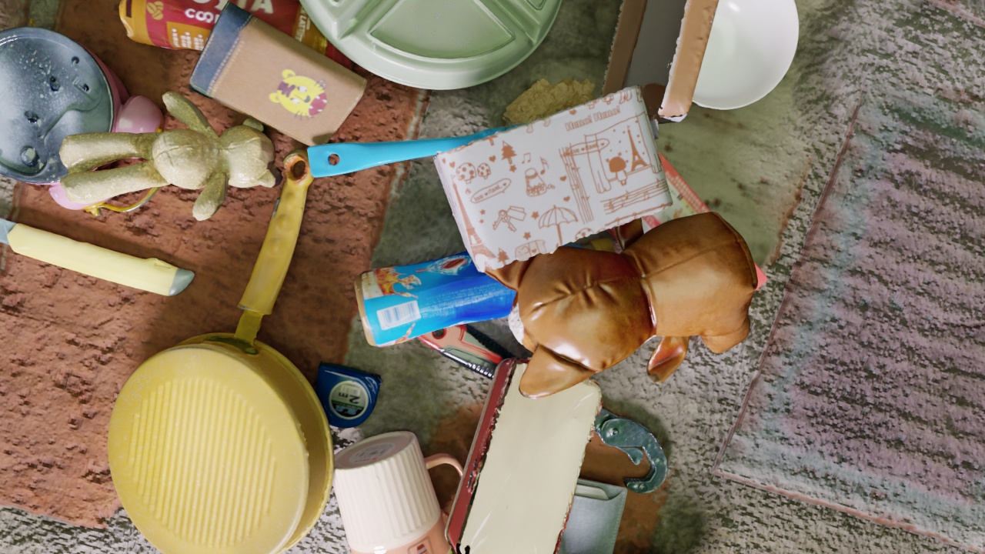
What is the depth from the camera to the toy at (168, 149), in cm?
54.8
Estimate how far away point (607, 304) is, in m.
0.480
